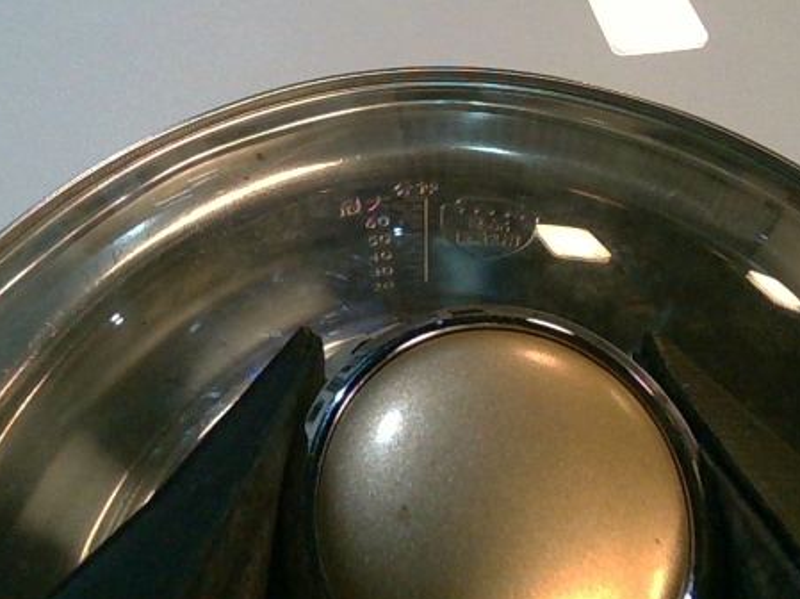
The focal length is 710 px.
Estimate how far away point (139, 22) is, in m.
0.442
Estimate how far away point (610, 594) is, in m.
0.070
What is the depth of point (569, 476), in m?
0.076
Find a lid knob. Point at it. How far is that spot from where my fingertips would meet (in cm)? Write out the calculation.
Where the fingertips would meet: pixel (471, 357), depth ~ 10.2 cm
Lid knob: pixel (501, 484), depth ~ 7.6 cm
Forward = object depth - fingertip depth = 7.6 - 10.2 = -2.6 cm
Right of the fingertips ~ 0.1 cm
Down from the fingertips ~ 0.8 cm
Total distance = sqrt(forward**2 + right**2 + down**2) = sqrt((-2.6)**2 + 0.1**2 + 0.8**2) = 2.7 cm
